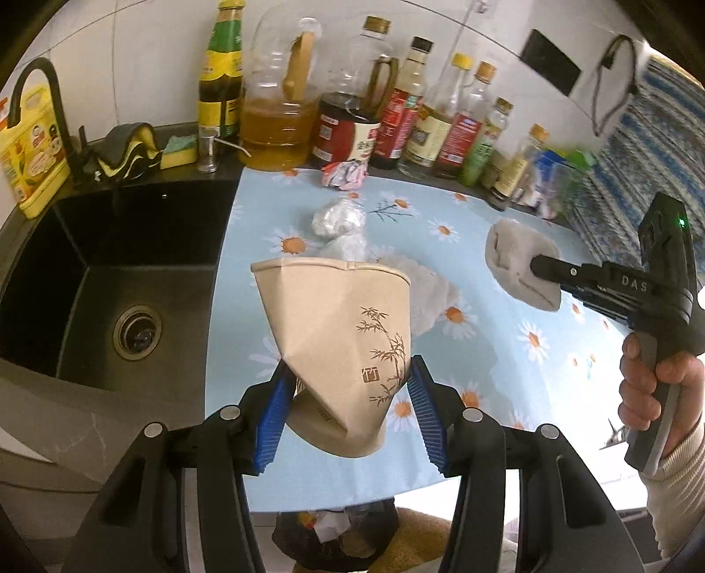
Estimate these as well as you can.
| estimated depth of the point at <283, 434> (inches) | 7 |
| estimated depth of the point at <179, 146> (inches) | 13 |
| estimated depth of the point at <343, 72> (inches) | 12 |
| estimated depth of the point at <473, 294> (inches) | 13 |
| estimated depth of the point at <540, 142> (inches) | 14 |
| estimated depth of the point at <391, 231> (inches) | 14 |
